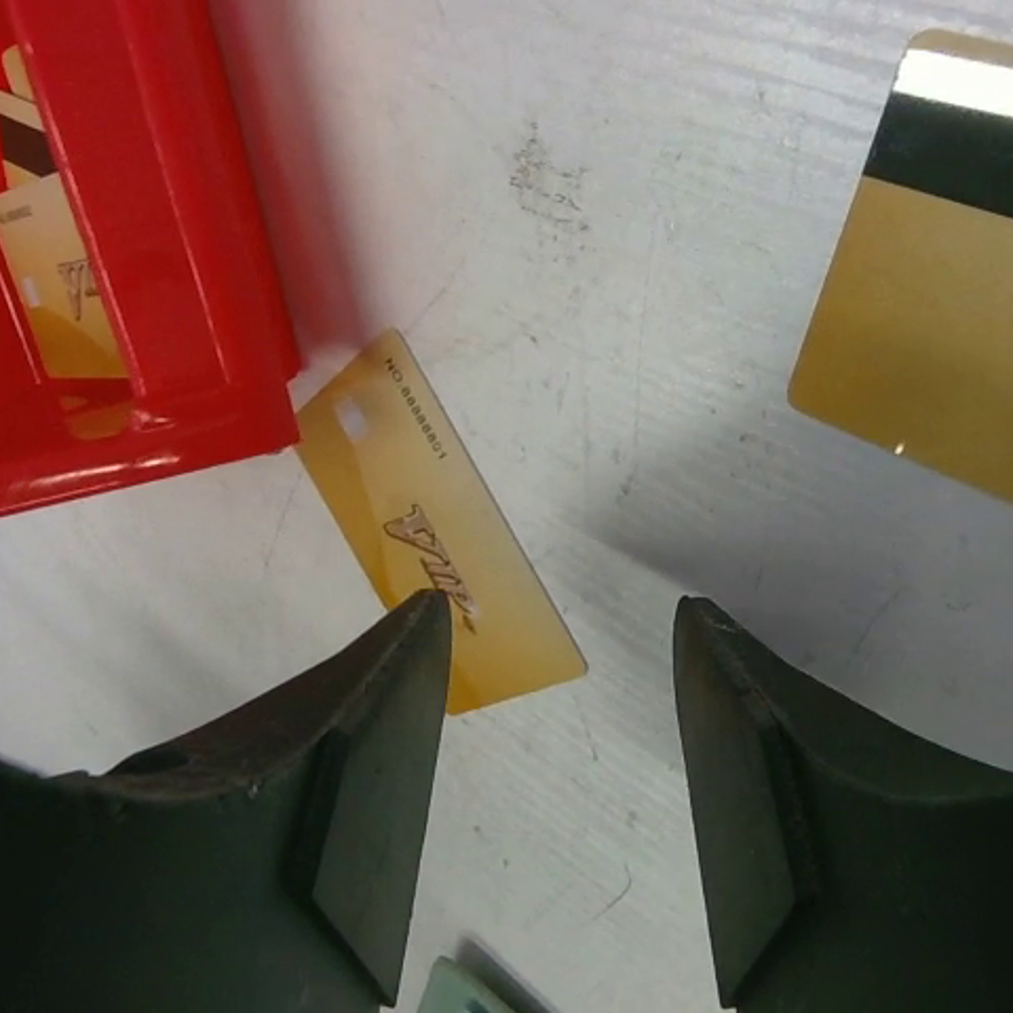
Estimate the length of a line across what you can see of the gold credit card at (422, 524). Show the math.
True span ≈ 8.5 cm
Edges: (338, 375), (518, 693)
Span in the image = sqrt((518 - 338)^2 + (693 - 375)^2) = 365 px
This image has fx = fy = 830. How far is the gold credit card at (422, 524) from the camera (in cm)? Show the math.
Depth = focal length * true span / span in the image = 830 * 8.5 / 365 = 19.3 cm
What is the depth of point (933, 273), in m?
0.113
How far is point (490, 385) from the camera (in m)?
0.166
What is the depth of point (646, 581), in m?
0.161
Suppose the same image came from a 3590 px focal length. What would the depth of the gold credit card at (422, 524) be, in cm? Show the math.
Depth = focal length * true span / span in the image = 3590 * 8.5 / 365 = 83.6 cm
